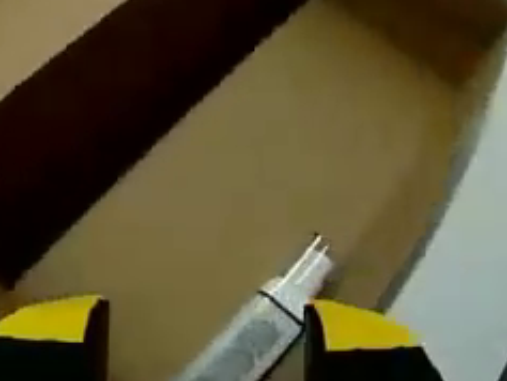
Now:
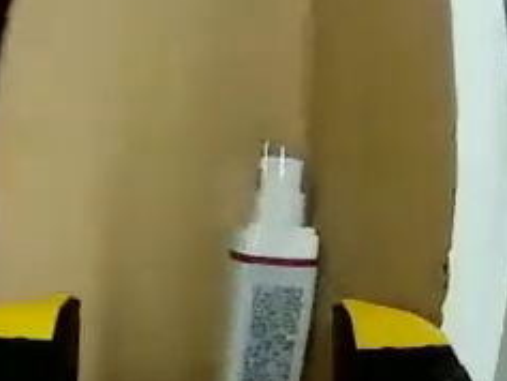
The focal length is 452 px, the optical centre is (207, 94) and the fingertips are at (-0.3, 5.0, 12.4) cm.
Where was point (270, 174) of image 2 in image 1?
[309, 258]
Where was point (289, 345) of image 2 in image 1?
[252, 367]
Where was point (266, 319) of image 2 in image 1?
[248, 339]
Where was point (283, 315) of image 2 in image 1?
[260, 343]
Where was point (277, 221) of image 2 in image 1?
[297, 284]
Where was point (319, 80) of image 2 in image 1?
[375, 229]
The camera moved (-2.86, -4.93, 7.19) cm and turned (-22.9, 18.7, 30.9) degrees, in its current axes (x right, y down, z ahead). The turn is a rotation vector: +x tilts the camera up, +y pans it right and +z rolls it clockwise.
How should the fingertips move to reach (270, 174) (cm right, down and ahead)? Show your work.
In image 1: (309, 258)
Lens distortion: significant, but it mostly cancels in the depth
Without the rotation = (309, 258) rotated by (22.9, -18.7, -30.9) degrees = (181, 44)
Parallax in y = 44 - 174 = -130 px
Pixels from centre = 44 - 94 = -50 px
Depth = (focal length × move down - pixels from centre × move ahead) / parallax = (452 × (-4.93) - (-50) × 7.19) / (-130) = (-2228.36 - (-359.5)) / (-130) = -1868.86 / (-130) = 14.4 cm
Right of the camera = (x - centre x) × depth / focal length = (270 - 207) × 14.4 / 452 = 2.0 cm
Down from the camera = (y - centre y) × depth / focal length = (174 - 94) × 14.4 / 452 = 2.5 cm
From the fingertips = (right, down, depth) - fingertips = (2.0, 2.5, 14.4) - (-0.3, 5.0, 12.4) = (2.3, -2.5, 2.0) cm
Between the fingers? no
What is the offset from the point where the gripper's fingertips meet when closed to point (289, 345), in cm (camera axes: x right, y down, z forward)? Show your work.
In image 1: (252, 367)
Lens distortion: significant, but it mostly cancels in the depth
Without the rotation = (252, 367) rotated by (22.9, -18.7, -30.9) degrees = (184, 148)
Parallax in y = 148 - 345 = -197 px
Pixels from centre = 148 - 94 = 54 px
Depth = (focal length × move down - pixels from centre × move ahead) / parallax = (452 × (-4.93) - 54 × 7.19) / (-197) = (-2228.36 - 388.26) / (-197) = -2616.62 / (-197) = 13.3 cm
Right of the camera ≈ 2.7 cm
Down from the camera ≈ 8.4 cm
From the fingertips = (right, down, depth) - fingertips = (2.7, 8.4, 13.3) - (-0.3, 5.0, 12.4) = (3.0, 3.4, 0.9) cm
Between the fingers? no
